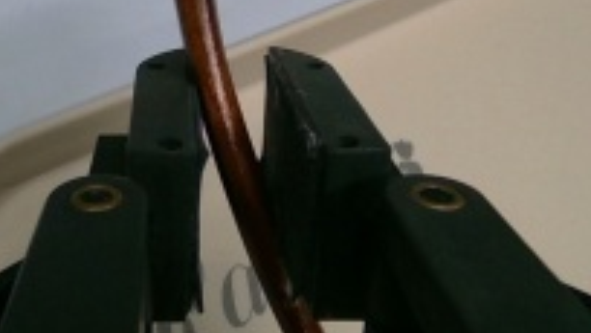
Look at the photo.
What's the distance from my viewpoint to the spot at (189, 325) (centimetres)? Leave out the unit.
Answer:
13.7
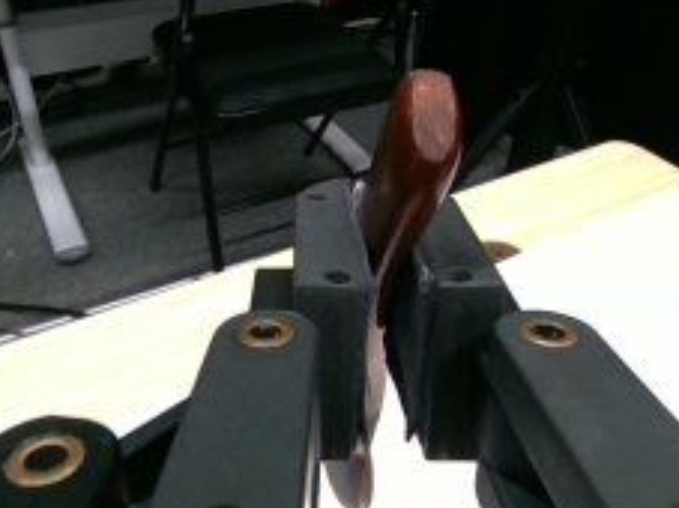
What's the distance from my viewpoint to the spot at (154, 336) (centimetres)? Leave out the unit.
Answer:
41.3
